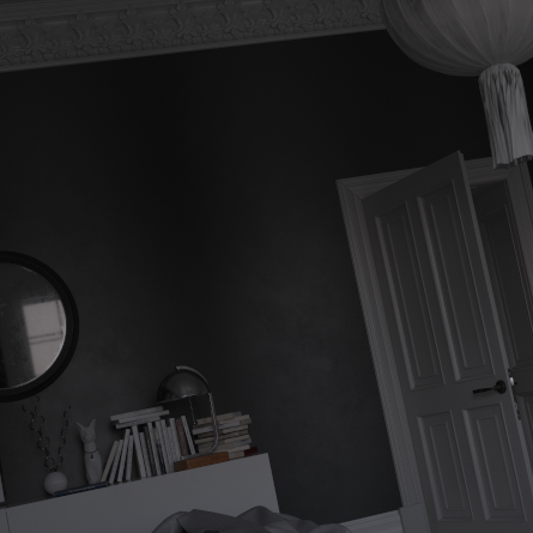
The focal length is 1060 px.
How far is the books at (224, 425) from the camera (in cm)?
645.4
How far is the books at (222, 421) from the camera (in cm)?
647.5
